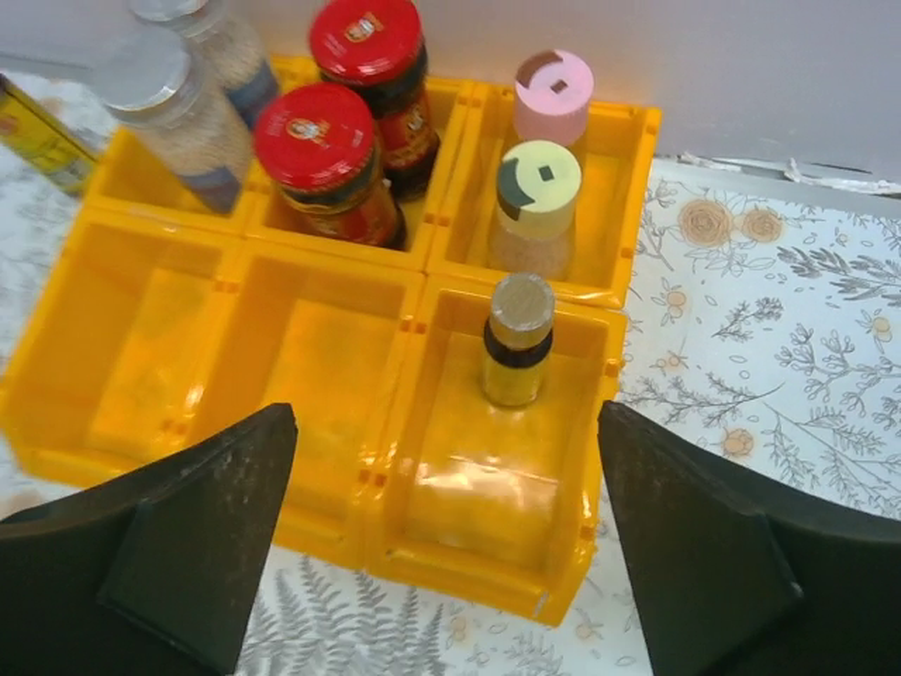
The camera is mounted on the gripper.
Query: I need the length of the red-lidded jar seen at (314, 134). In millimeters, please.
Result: ~89 millimeters
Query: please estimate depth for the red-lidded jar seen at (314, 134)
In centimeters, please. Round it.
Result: ~29 centimeters
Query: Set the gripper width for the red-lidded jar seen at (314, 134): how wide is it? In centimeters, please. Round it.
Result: ~6 centimeters
